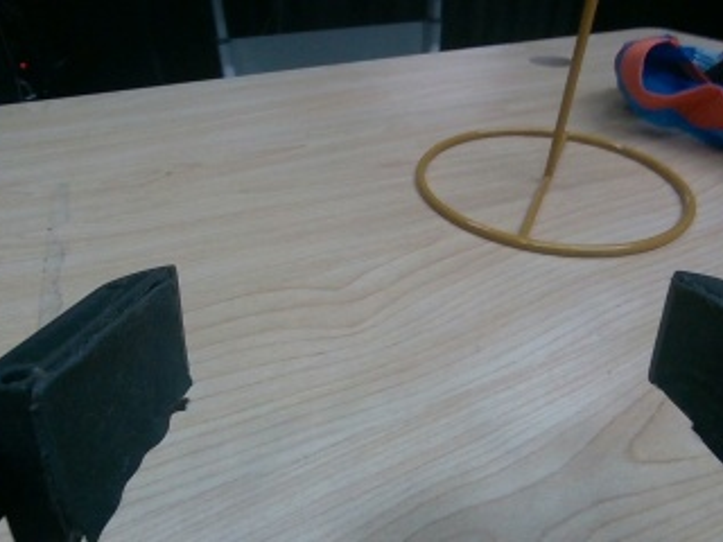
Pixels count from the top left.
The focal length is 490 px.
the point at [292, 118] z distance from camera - 15.6 inches
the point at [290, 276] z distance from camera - 9.0 inches
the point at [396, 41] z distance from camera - 70.0 inches
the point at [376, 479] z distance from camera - 5.8 inches
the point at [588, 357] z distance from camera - 7.2 inches
